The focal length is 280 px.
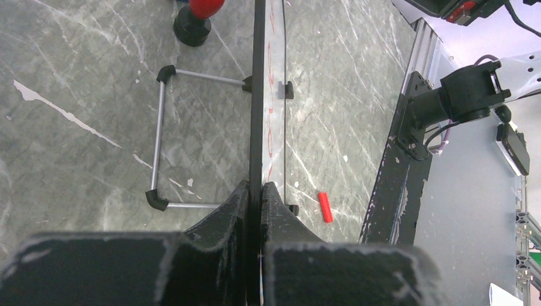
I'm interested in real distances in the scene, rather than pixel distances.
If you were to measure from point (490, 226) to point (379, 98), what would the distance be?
432mm

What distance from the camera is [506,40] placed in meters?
0.639

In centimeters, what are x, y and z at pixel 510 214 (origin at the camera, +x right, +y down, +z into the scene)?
(62.2, 15.4, 70.2)

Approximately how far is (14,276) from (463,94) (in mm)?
544

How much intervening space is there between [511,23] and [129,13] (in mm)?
775

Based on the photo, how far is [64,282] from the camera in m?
0.031

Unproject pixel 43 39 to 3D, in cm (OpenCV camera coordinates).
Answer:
(-20.9, -10.7, 25.2)

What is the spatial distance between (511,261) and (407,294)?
34.13 inches

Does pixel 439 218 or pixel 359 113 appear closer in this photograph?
pixel 359 113

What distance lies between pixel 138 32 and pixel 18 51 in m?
0.107

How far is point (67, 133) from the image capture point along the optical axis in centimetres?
24.6

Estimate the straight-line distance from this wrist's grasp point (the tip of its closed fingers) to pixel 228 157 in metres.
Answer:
0.180

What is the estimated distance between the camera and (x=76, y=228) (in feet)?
0.771

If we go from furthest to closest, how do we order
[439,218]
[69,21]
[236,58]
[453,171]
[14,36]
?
[453,171] > [439,218] > [236,58] > [69,21] > [14,36]

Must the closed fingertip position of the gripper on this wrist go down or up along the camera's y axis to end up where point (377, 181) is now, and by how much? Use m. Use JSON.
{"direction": "down", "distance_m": 0.026}

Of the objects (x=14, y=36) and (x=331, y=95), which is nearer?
(x=14, y=36)

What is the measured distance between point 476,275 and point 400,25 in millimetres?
555

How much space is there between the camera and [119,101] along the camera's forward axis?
0.275 metres

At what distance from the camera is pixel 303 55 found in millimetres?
425

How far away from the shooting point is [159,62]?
0.305 metres

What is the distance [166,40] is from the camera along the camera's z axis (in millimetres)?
314

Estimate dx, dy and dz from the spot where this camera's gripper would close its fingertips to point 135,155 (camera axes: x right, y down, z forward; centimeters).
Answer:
(-12.7, -1.6, 12.3)

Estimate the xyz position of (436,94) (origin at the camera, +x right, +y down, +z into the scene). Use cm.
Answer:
(29.9, -10.8, 48.8)

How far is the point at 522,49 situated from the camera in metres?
0.642

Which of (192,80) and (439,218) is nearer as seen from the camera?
(192,80)

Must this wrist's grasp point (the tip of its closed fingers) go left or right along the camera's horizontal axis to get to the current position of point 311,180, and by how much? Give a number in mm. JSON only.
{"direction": "right", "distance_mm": 63}

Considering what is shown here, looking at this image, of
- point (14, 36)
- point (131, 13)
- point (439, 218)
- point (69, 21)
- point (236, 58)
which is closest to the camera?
point (14, 36)
